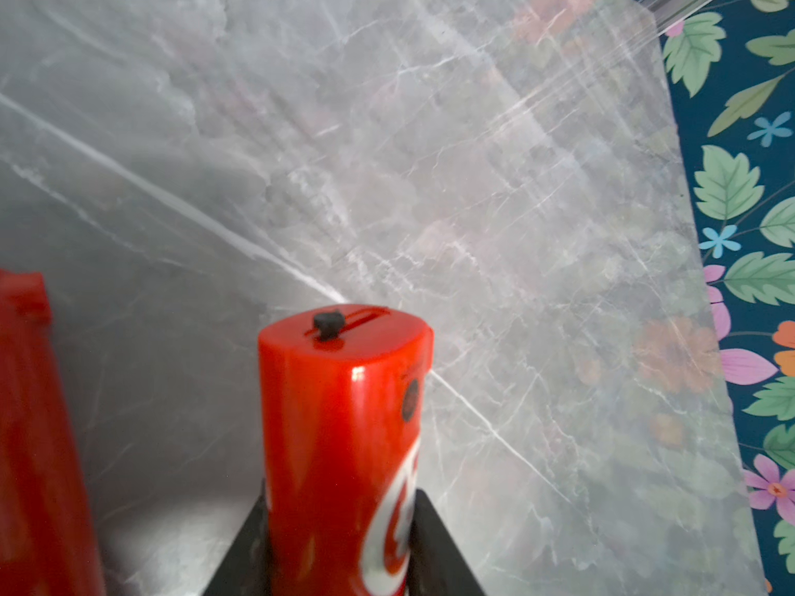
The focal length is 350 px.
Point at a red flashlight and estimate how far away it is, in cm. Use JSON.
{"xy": [345, 358], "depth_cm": 6.0}
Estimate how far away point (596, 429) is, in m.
0.226
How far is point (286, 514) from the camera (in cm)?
6.9
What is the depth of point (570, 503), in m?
0.205
